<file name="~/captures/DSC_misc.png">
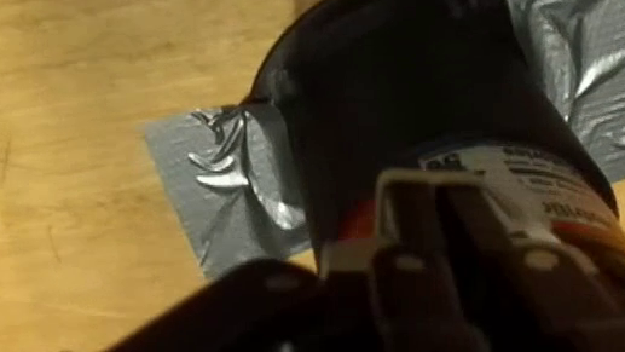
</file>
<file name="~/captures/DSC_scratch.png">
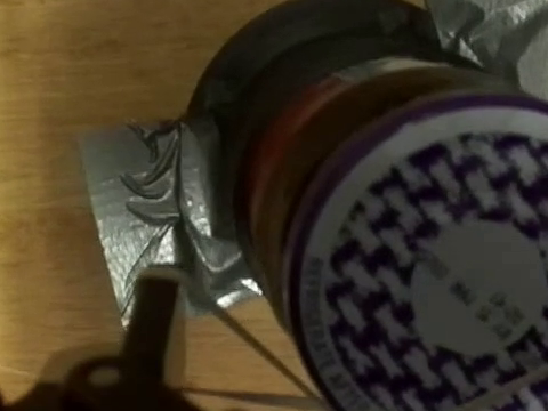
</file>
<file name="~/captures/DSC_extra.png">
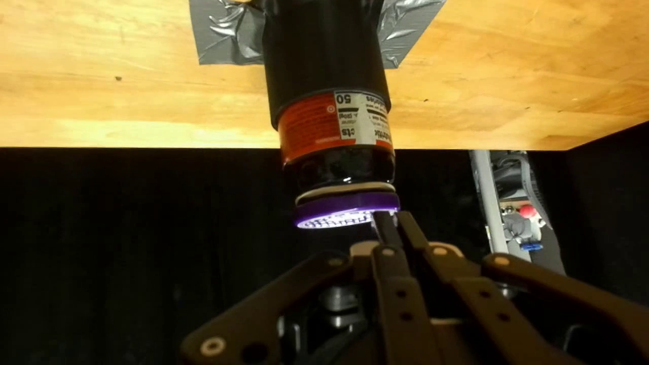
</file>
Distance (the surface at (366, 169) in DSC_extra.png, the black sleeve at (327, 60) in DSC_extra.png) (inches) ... 2.6
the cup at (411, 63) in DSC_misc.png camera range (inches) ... 9.4
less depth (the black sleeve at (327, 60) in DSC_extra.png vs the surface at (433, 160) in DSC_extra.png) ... black sleeve at (327, 60) in DSC_extra.png
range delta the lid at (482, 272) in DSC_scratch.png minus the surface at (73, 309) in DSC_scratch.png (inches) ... -5.4
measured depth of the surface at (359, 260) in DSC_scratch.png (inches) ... 5.5
